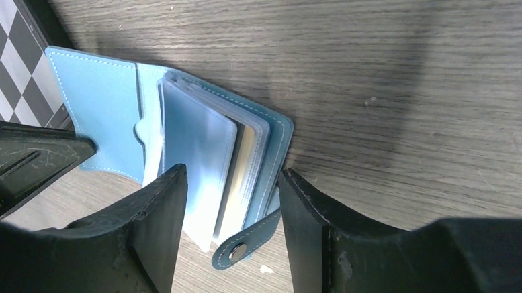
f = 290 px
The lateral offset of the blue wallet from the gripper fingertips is 42 mm left.
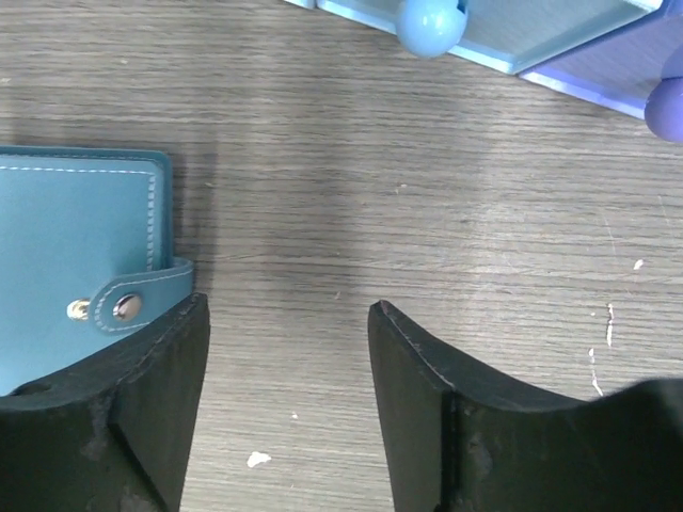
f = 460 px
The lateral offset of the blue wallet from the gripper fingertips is 76 mm left.
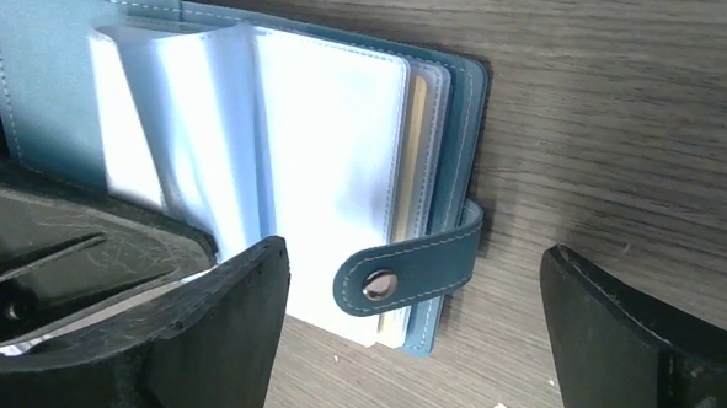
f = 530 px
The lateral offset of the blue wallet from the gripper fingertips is 112 mm left.
